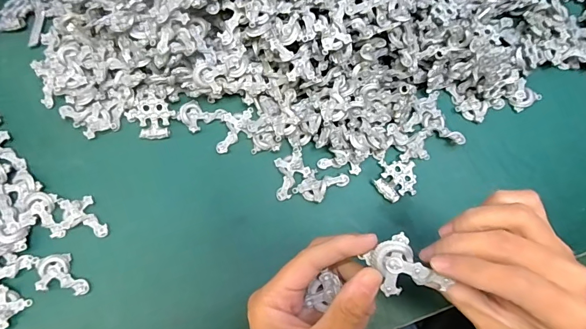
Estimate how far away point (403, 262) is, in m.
0.21
